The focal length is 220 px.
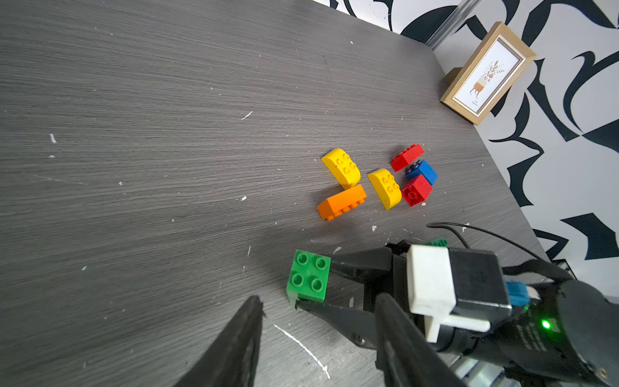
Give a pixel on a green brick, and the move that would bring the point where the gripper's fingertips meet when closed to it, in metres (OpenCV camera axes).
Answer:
(308, 280), offset (-0.005, 0.021, 0.079)

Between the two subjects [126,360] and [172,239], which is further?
[172,239]

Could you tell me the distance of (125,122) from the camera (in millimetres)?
232

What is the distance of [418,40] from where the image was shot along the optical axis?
754 mm

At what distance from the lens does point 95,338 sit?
6.49 inches

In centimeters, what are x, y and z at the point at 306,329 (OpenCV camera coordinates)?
(-0.9, 14.3, 23.1)

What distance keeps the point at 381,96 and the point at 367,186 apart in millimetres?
234

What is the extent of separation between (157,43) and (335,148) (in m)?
0.278

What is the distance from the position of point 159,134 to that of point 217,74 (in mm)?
122

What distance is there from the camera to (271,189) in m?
0.276

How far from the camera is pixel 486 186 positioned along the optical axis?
530 millimetres

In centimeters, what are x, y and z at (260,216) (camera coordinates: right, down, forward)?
(-6.5, 3.3, 25.7)

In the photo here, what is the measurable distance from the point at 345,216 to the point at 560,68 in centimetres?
69.2

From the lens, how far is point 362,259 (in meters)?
0.199

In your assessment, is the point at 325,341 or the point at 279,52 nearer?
the point at 325,341

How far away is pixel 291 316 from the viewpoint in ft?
0.753

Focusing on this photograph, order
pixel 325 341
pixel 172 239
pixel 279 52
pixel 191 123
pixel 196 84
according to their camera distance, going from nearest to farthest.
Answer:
pixel 172 239, pixel 325 341, pixel 191 123, pixel 196 84, pixel 279 52

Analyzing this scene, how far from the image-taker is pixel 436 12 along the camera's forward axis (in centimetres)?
68.4
